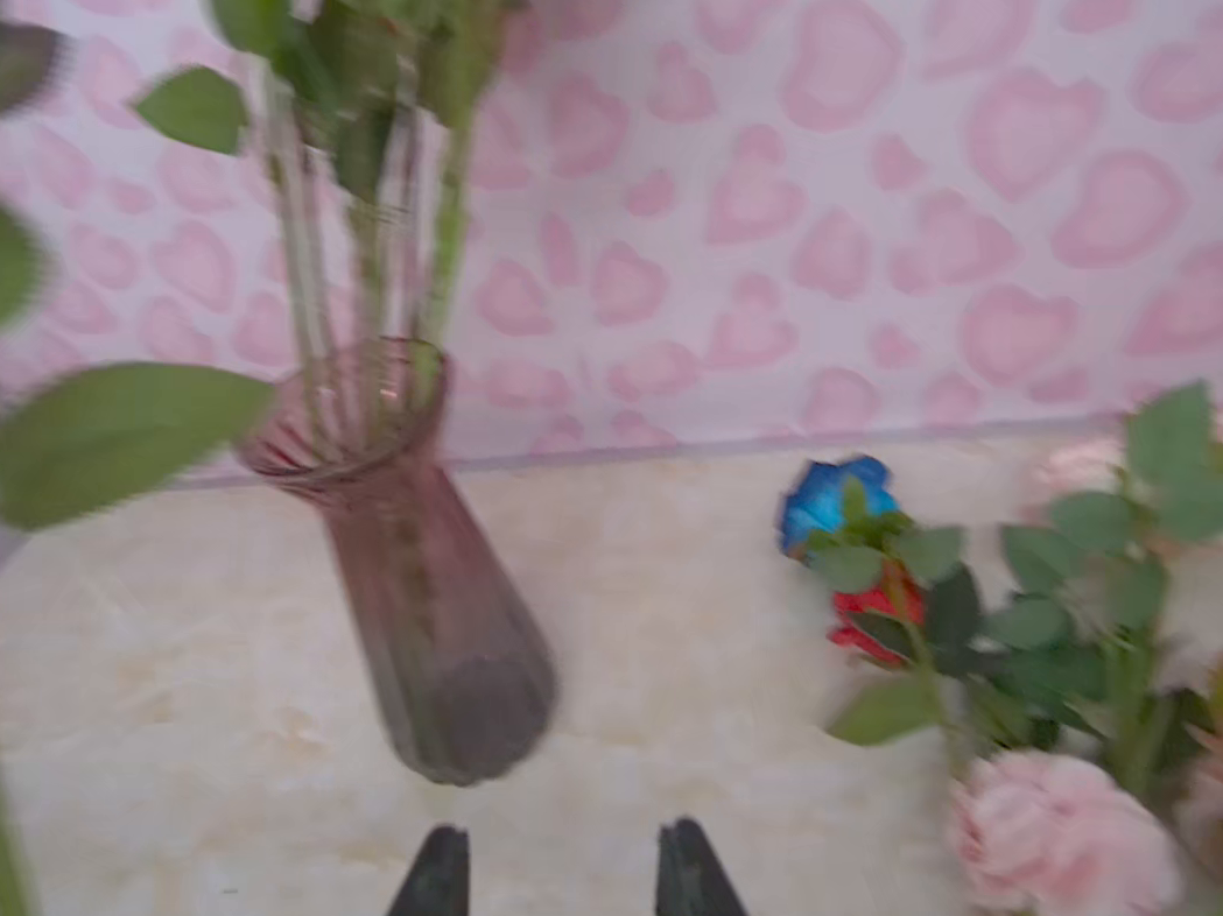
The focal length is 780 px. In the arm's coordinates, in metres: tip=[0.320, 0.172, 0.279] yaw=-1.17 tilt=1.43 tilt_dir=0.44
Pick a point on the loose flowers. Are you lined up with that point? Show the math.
Loose flowers: at (1062, 850)
Going straight down, the gripper lands: below the picture
Offset right in the picture: about 0.135 m
Offset up in the picture: about 0.099 m
Picture right, in the arm's axes = (cos(yaw), sin(yaw)) = (cos(-1.17), sin(-1.17)) = (0.390, -0.921)
Picture up, in the arm's axes = (-sin(yaw), cos(yaw)) = (0.921, 0.390)
Move = offset right * picture right + offset up * picture up = 0.135 * (0.390, -0.921) + 0.099 * (0.921, 0.390) = (0.144, -0.086) m
New position = tip + move = (0.320, 0.172) + (0.144, -0.086) = (0.464, 0.086) m
Length of the move = sqrt(0.144^2 + (-0.086)^2) = 0.168 m
Lined up (within 0.02 m)? 0.168 >= 0.02, so no
